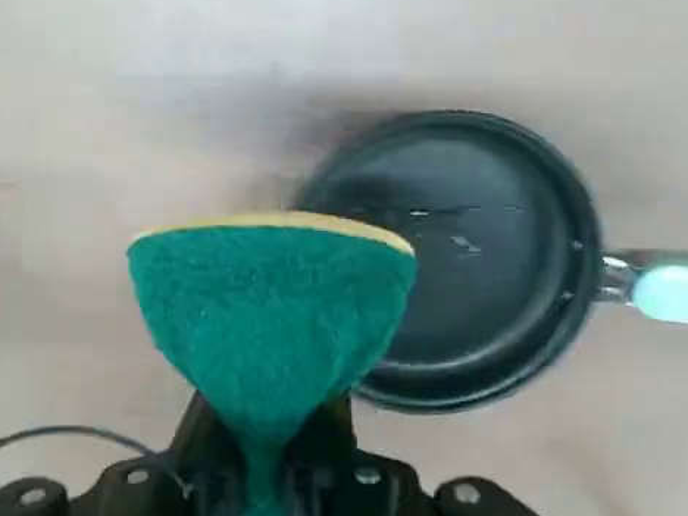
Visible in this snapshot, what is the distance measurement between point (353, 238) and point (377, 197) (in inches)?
6.82

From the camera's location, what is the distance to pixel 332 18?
0.27m

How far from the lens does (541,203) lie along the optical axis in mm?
300

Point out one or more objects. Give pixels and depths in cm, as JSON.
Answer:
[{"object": "round black frying pan", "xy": [481, 262], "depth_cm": 31.4}, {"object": "green-and-yellow sponge", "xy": [269, 312], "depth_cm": 12.5}]

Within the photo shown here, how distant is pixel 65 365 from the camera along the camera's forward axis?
33.3 centimetres

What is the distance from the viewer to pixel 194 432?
0.12m

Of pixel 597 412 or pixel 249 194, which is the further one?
pixel 597 412

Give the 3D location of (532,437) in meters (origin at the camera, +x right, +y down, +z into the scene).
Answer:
(0.115, 0.110, 0.360)

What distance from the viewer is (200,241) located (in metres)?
0.13

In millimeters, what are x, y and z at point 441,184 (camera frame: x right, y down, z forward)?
(50, -38, 298)

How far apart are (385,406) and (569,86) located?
0.19 meters

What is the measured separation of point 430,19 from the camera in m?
0.27

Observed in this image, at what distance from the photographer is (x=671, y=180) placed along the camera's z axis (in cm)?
30.3

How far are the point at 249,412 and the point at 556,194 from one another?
21.9 cm

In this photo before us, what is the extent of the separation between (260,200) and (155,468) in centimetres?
20.8

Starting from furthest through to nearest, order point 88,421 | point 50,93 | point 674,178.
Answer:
point 88,421, point 674,178, point 50,93

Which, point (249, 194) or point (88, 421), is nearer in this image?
point (249, 194)

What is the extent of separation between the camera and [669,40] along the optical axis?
0.912 feet
